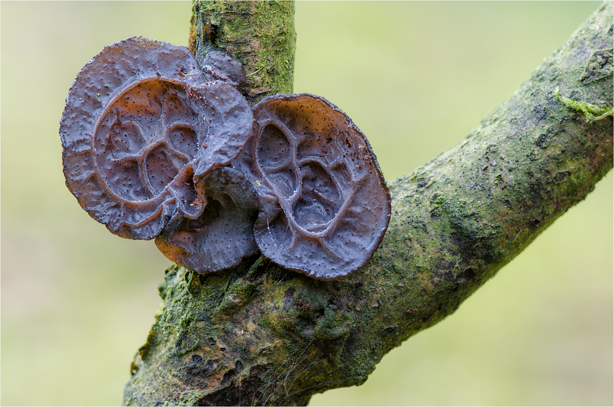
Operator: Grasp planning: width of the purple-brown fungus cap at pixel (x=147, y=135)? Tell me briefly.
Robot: The real-world width of the purple-brown fungus cap at pixel (x=147, y=135) is close to 4.7 centimetres.
